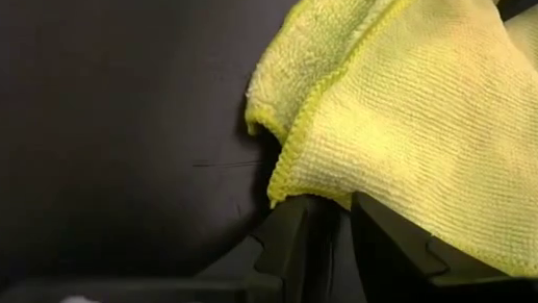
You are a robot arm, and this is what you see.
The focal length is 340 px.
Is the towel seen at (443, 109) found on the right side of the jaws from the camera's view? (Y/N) Y.
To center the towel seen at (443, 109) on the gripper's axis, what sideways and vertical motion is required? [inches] right: 1.9, up: 0.9
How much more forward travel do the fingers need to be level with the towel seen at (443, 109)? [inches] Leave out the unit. 1.3
